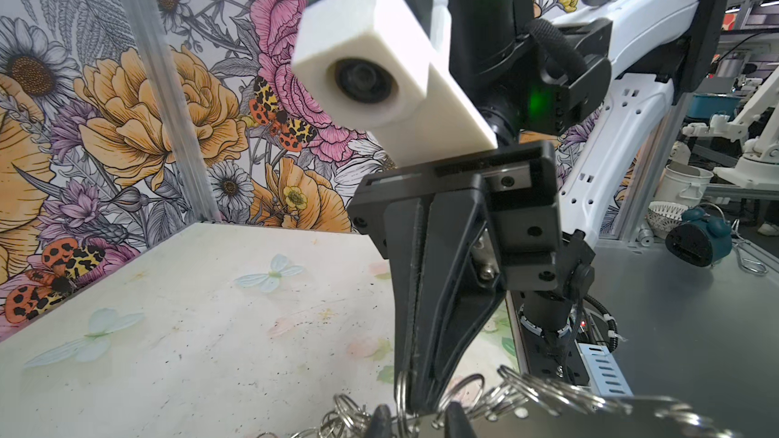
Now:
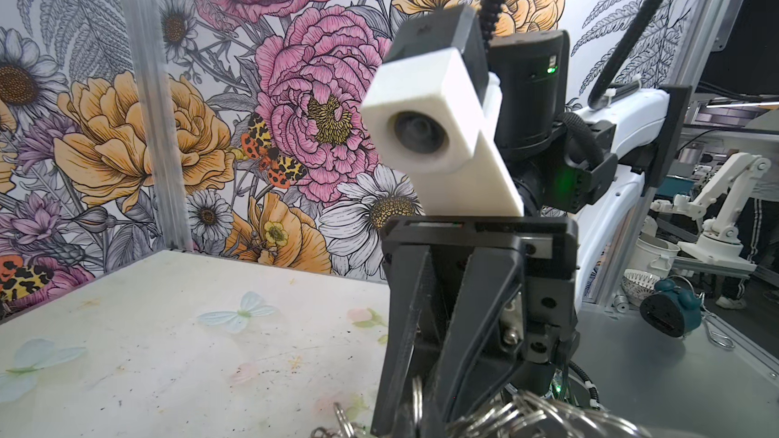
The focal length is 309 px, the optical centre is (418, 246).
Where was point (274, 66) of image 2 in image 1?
[270, 23]
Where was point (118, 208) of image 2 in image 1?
[148, 187]
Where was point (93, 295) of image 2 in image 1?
[141, 269]
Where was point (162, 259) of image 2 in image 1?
[195, 232]
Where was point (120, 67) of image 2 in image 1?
[123, 45]
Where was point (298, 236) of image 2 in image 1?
[316, 198]
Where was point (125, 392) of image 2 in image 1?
[183, 347]
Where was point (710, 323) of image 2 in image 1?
[743, 250]
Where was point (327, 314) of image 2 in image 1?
[351, 269]
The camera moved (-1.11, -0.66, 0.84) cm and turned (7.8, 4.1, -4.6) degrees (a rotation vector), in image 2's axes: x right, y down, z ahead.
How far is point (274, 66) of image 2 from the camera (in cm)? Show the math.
Match in image 1: (270, 23)
Lens distortion: small, but non-square pixels can throw off triangulation
Estimated depth ≈ 62.2 cm
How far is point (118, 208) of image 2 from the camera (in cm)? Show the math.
Match in image 1: (148, 187)
Lens distortion: small
Without the rotation = (148, 187) rotated by (-7.8, -4.1, 4.6) degrees = (117, 204)
Disparity in y = 204 - 208 = -4 px, too small to triangulate
Estimated depth ≈ 62.2 cm
